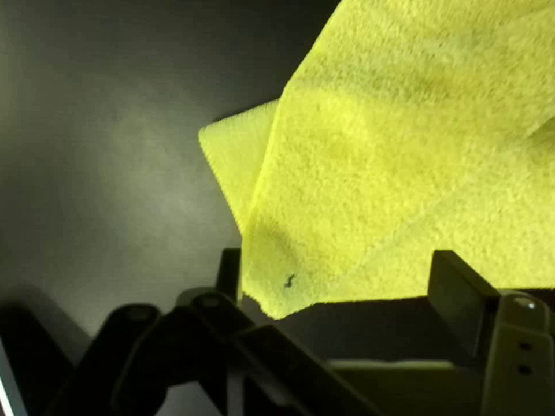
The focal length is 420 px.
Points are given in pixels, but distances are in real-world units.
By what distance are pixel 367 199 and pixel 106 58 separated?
0.598 feet

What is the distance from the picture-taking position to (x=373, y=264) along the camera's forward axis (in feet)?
0.791

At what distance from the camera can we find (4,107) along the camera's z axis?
296mm

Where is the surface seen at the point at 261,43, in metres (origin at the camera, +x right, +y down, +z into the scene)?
(-0.009, -0.092, 0.236)

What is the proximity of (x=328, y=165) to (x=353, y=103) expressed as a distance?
0.114 feet

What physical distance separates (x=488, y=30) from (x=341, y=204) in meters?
0.106

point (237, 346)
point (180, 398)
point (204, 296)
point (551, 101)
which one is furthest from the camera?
point (180, 398)

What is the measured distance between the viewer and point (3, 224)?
0.343 metres

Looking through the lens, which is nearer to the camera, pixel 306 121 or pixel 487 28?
pixel 487 28

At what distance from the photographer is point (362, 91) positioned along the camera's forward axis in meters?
0.217

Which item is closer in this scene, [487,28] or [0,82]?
[487,28]

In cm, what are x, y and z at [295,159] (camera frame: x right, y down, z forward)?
(1.0, -2.7, 23.6)

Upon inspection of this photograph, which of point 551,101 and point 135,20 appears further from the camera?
point 135,20

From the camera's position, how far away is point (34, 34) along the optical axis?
267 mm

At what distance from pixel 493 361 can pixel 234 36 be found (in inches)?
8.18

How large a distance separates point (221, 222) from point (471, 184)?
15.6 cm

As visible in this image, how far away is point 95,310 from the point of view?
1.167 ft

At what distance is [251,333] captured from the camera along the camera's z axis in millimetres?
97

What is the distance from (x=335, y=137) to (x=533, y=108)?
8.9 centimetres

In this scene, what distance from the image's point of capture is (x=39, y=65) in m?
0.275

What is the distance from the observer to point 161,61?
0.254m

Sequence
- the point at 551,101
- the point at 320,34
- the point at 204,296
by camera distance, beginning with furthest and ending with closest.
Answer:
the point at 320,34 > the point at 551,101 > the point at 204,296

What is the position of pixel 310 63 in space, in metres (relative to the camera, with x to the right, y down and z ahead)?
(0.017, -0.076, 0.225)
